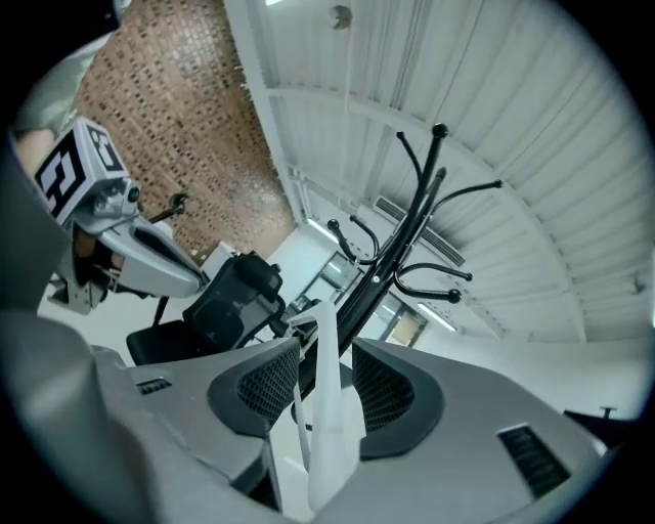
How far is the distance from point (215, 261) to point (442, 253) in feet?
19.152

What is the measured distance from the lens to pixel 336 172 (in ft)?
12.057

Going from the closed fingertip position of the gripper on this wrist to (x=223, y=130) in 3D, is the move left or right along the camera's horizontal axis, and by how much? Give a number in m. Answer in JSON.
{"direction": "left", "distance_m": 2.092}

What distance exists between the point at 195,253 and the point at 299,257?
435.6 cm

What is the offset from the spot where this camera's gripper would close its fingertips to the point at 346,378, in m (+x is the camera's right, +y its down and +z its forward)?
(0.640, 3.507, 3.686)

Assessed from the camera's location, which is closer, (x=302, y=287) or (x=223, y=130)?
(x=223, y=130)

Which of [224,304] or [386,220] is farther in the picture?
[386,220]

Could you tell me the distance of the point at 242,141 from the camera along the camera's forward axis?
2.842 m

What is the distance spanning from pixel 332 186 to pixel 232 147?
2665mm

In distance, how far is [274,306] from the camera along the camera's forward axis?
1.312m

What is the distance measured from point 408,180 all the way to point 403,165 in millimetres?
322

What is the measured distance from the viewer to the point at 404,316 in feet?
20.820

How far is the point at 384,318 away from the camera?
6402mm

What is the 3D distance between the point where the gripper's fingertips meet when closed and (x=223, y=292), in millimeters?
1364

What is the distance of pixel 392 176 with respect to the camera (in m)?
2.707

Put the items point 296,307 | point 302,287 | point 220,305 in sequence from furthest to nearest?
point 302,287 > point 296,307 > point 220,305

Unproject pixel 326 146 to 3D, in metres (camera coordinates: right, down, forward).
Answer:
(0.052, -2.541, 3.135)

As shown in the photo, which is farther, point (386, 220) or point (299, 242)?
point (299, 242)

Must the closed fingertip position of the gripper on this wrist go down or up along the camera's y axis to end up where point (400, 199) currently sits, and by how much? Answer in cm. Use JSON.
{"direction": "up", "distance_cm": 129.4}

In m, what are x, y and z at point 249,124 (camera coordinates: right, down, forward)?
(-1.727, -3.024, 2.666)

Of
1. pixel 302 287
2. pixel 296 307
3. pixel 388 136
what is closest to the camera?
pixel 388 136

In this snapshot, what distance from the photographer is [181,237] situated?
293.2cm

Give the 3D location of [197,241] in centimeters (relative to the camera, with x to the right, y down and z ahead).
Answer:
(-336.5, -40.5, 337.3)

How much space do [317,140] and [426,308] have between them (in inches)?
239.41

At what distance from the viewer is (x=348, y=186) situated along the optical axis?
12.693 feet

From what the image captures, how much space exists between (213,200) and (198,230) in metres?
0.883

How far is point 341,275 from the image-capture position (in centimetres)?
722.3
